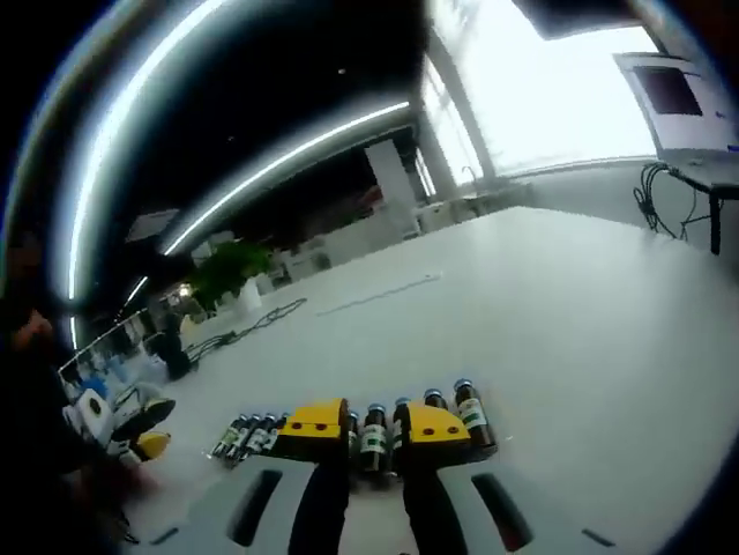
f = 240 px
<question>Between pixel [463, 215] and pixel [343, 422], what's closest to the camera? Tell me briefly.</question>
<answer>It's pixel [343, 422].</answer>
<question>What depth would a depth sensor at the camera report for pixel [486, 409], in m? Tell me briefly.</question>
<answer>Somewhere near 0.16m.</answer>
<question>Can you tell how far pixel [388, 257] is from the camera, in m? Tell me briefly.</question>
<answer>Pixel [388, 257] sits about 0.85m away.</answer>
